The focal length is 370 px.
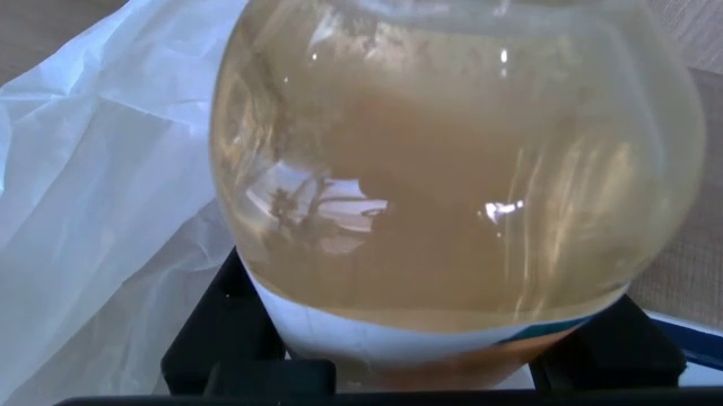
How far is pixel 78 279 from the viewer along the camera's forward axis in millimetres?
188

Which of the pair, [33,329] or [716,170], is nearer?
[33,329]

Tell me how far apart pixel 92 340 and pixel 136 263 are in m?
0.043

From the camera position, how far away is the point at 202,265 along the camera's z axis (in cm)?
21.1

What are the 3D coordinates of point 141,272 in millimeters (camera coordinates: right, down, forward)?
(-123, 41, 204)

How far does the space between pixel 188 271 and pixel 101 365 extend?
0.196ft

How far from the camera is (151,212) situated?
20.8cm

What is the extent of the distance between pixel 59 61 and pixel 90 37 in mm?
19

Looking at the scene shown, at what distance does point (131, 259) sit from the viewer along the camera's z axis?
0.202 m

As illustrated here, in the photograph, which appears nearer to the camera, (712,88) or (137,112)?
(137,112)

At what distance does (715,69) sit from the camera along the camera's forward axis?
282 mm

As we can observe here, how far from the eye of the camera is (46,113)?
0.172 meters

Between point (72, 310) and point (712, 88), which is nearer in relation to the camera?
point (72, 310)

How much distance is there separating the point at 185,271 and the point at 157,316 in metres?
0.027

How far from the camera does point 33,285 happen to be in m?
0.177

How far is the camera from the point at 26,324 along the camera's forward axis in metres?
0.174

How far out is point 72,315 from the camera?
18.4 cm

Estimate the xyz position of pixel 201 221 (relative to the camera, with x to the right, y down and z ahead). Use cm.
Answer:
(-9.5, 1.3, 22.0)

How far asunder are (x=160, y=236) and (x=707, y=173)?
35.9 centimetres

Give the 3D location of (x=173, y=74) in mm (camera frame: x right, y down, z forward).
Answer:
(-99, -66, 193)
